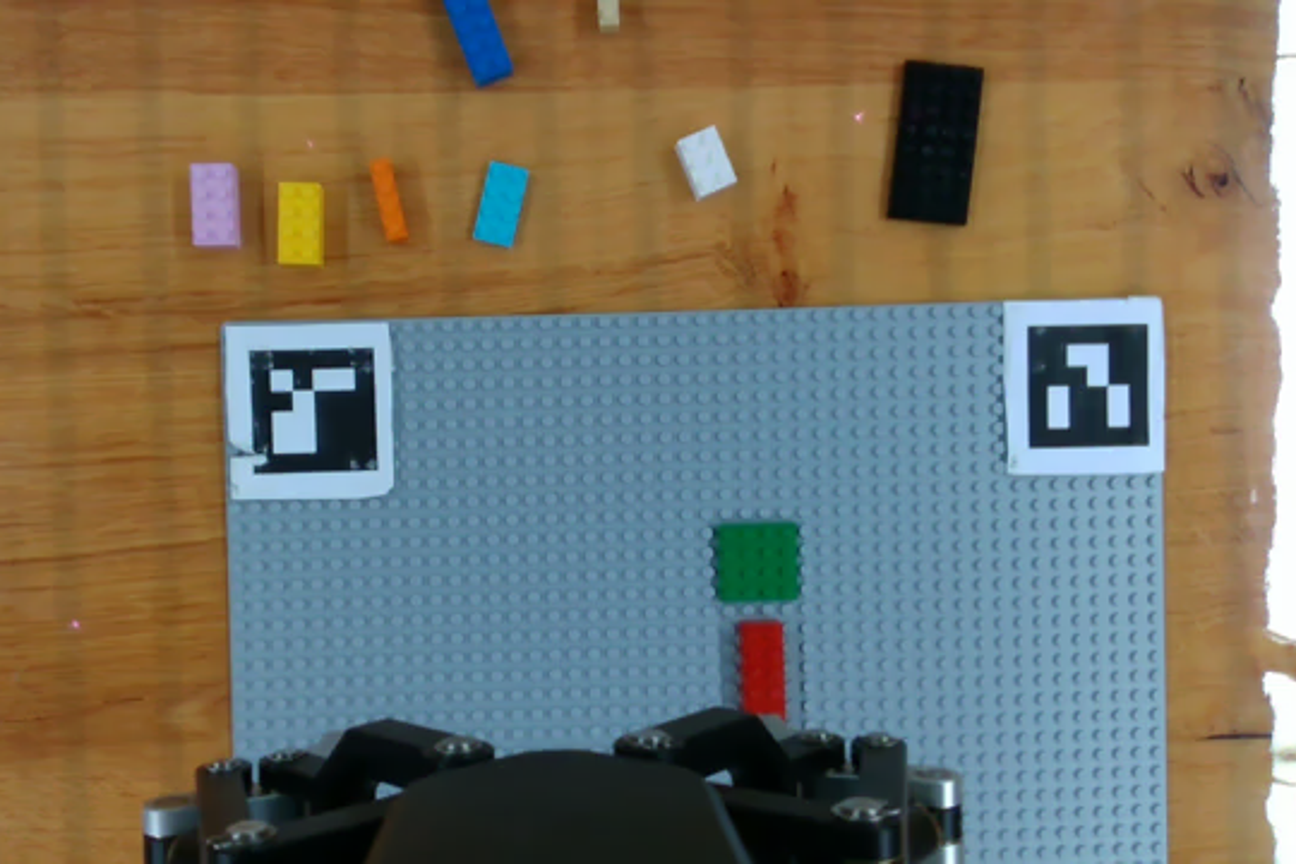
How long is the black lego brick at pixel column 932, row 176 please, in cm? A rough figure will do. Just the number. 6
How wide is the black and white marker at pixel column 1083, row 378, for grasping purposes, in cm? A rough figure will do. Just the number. 6
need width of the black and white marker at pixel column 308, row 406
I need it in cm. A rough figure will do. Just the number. 7
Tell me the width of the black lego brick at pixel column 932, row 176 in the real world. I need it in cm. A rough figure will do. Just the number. 3
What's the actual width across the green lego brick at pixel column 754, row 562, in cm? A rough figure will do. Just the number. 3
